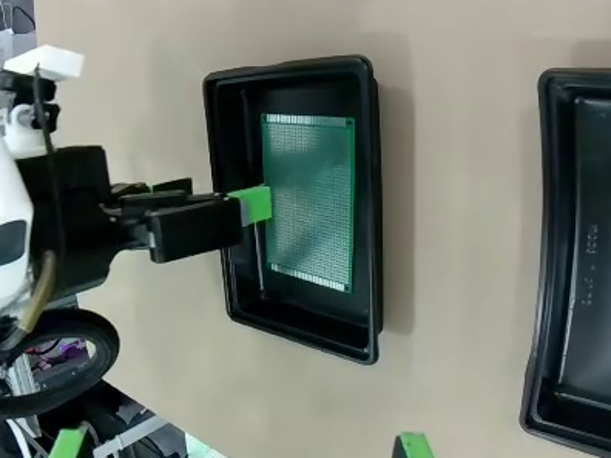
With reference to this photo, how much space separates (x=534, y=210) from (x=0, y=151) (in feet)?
0.91

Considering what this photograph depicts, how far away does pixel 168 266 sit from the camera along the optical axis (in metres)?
0.52

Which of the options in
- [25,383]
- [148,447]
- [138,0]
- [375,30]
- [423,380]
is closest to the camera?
[375,30]

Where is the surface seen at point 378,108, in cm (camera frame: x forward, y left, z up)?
(33.4, -4.6, 7.4)

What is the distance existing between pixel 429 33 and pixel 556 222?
0.13 metres

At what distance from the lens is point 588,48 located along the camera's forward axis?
24.4 cm

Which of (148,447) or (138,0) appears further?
(148,447)

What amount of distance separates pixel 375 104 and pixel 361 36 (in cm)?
5.3

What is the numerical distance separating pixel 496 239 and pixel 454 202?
3.3cm

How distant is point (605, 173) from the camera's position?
0.831 feet

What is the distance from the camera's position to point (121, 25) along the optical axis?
0.48m

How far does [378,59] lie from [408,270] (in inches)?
5.23

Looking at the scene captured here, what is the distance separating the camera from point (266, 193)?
1.256 feet

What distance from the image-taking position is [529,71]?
268mm

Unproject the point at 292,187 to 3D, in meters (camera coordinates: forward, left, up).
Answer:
(0.393, 0.009, 0.030)

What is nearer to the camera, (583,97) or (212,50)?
(583,97)

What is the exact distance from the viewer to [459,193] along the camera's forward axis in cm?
31.3

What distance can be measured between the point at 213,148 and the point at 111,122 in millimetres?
193

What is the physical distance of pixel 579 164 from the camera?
261 millimetres

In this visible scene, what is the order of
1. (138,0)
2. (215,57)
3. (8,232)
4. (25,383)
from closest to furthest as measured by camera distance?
(8,232) < (215,57) < (138,0) < (25,383)

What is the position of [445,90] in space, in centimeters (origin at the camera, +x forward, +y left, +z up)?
(30.2, -8.0, 8.0)

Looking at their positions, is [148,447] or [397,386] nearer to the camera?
[397,386]

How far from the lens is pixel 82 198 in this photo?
29.8 centimetres
